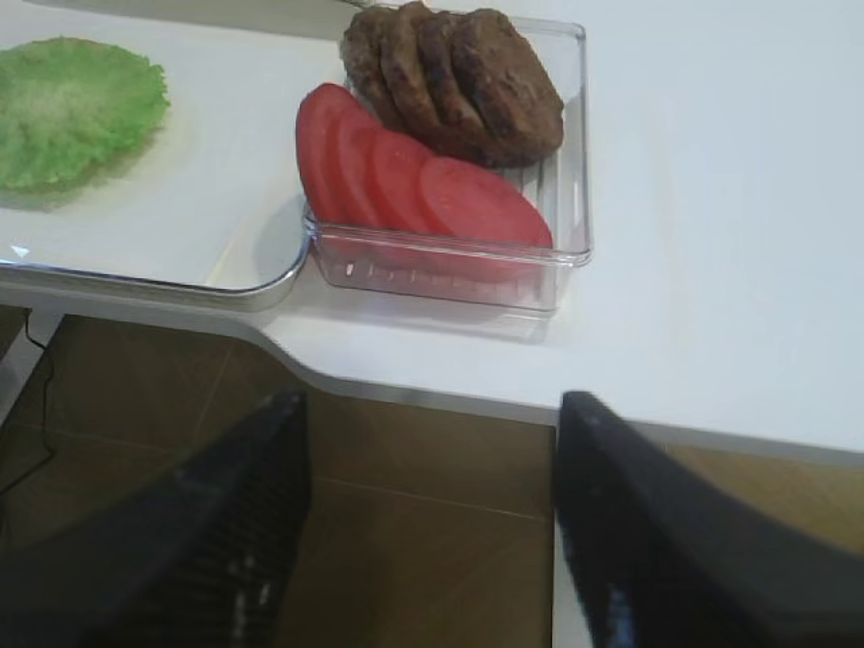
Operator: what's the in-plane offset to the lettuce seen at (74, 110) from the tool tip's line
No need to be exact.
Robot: Left 200 mm / up 32 mm.
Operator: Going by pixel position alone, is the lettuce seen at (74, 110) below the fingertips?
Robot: No.
